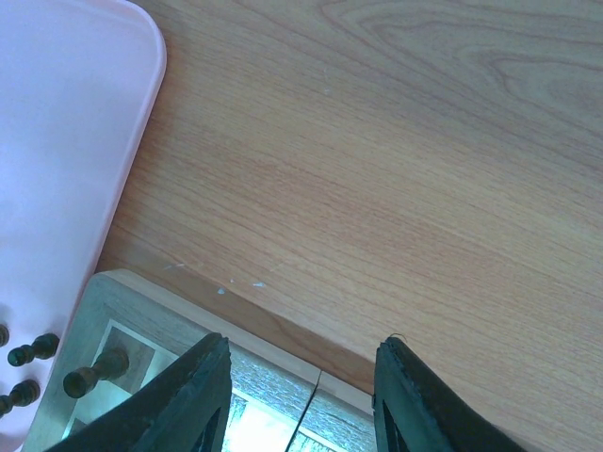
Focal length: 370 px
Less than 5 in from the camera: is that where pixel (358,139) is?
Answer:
no
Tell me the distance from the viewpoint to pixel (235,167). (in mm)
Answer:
221 mm from the camera.
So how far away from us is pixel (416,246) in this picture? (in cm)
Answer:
About 20 cm.
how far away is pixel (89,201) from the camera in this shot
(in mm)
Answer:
That's 235 mm.
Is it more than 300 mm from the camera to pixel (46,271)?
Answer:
no
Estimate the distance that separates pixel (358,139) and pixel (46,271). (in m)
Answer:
That's roughly 0.22 m.
